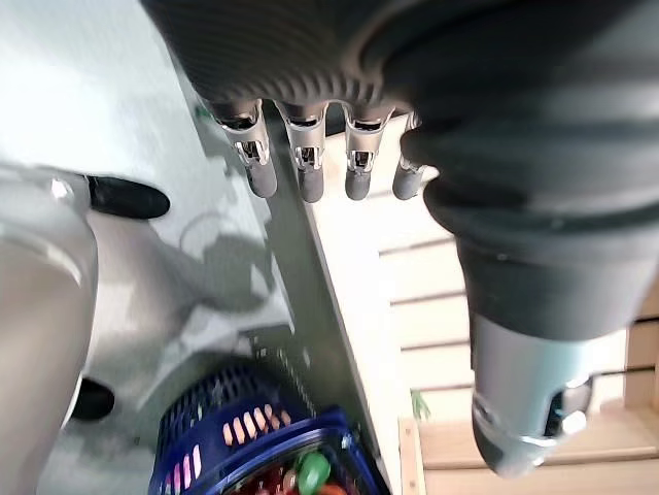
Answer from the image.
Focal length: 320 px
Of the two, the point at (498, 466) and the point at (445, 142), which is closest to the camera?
point at (445, 142)

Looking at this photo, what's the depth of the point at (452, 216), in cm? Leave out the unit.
6.9

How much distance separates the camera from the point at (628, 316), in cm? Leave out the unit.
6.2

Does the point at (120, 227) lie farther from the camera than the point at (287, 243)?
No

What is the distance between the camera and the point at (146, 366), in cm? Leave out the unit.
64.4

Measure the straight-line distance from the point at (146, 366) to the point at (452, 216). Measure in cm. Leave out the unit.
73.1

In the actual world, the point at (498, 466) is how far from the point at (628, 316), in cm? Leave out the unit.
5.4

